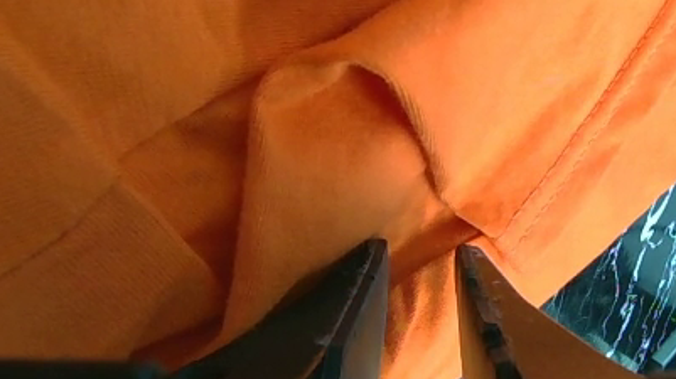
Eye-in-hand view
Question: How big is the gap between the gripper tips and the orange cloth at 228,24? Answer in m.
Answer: 0.071 meters

